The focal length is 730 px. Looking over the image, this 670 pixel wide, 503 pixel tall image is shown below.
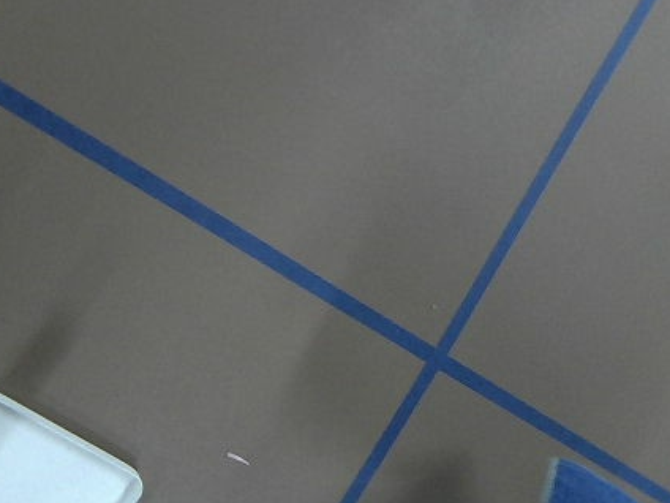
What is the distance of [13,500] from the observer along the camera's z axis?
1.186 ft

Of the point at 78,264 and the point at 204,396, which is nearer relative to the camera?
the point at 78,264

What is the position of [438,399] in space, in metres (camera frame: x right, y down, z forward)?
(0.062, 0.088, 0.448)

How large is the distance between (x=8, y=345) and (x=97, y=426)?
0.200 feet

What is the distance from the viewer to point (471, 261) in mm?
438

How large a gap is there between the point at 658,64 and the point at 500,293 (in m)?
0.176

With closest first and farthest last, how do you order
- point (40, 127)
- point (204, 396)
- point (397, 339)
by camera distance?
point (40, 127) → point (204, 396) → point (397, 339)

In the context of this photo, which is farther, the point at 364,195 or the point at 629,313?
the point at 629,313

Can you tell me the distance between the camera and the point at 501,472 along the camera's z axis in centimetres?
47.7

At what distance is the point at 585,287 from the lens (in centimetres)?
47.4

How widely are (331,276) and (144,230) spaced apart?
105 mm

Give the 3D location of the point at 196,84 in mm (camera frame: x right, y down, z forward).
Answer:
(-68, -82, 355)

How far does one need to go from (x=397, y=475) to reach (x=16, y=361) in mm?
227

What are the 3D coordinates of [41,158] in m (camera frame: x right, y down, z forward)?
(-0.136, -0.043, 0.335)

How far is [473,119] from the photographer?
419 millimetres

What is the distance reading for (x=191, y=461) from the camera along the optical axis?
39.5 cm

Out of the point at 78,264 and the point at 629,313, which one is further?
the point at 629,313

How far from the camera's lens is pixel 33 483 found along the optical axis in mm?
364

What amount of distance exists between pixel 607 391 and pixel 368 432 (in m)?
0.174

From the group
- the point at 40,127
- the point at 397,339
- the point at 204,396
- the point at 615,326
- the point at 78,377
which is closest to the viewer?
the point at 40,127

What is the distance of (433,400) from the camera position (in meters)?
0.446

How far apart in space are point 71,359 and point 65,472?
0.058 meters

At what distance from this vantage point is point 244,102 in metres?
0.366
